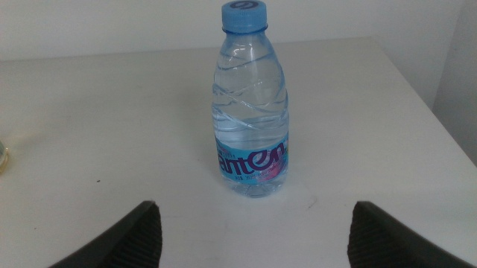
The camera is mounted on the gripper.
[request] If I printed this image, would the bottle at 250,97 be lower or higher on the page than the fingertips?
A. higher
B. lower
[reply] A
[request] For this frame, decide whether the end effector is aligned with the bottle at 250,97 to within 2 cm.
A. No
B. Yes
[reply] B
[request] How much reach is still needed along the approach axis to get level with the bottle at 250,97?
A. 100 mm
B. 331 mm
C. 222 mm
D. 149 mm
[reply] D
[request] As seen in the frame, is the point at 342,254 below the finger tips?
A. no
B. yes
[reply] B
